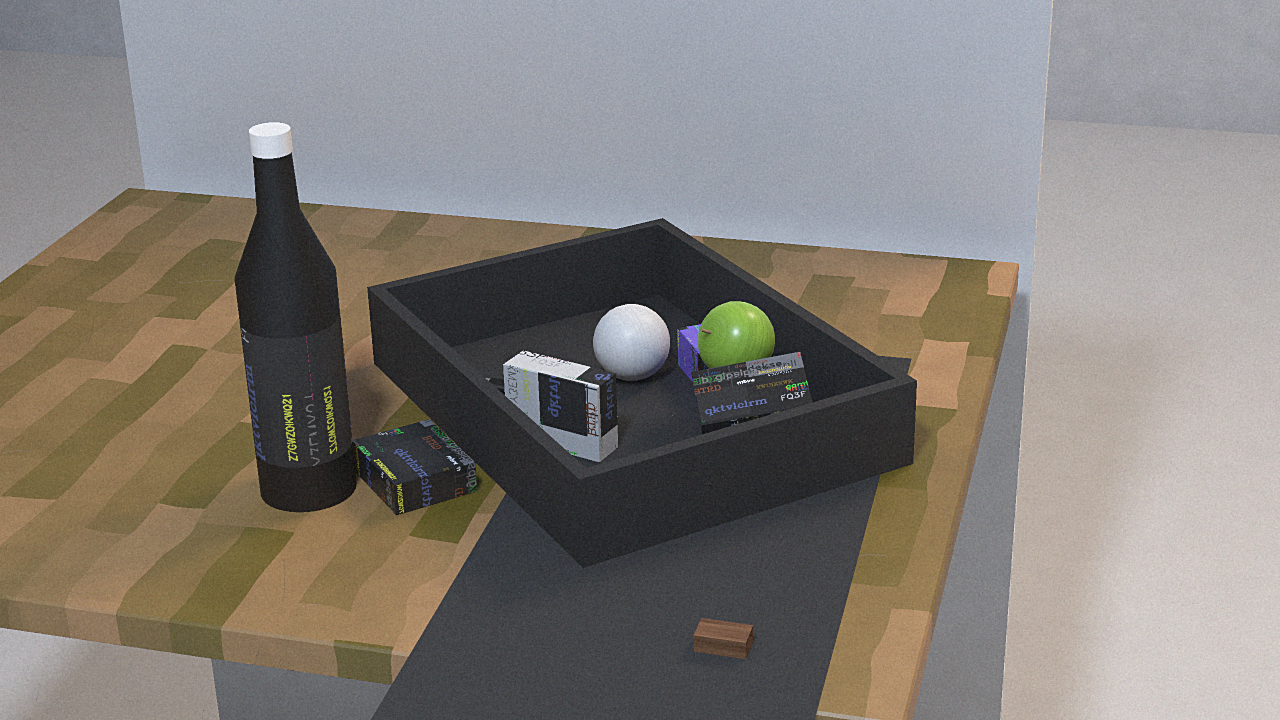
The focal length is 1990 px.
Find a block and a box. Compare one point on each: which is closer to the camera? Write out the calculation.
Block: at (723, 638), depth ≈ 135.8 cm
Box: at (749, 390), depth ≈ 157.1 cm
Compare the depths: 135.8 < 157.1
Closer to the camera: block
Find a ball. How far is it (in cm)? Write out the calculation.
Pixel: (631, 342)
Edges: (593, 342), (669, 342)
Apparent size = 669 − 593 = 76 px
Physical size ≈ 6.5 cm
Distance from the camera = focal length × physical size ÷ apparent size = 1990 × 6.5 ÷ 76 = 170.2 cm
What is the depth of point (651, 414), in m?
1.677
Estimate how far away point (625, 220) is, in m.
2.109
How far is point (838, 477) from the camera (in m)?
1.562
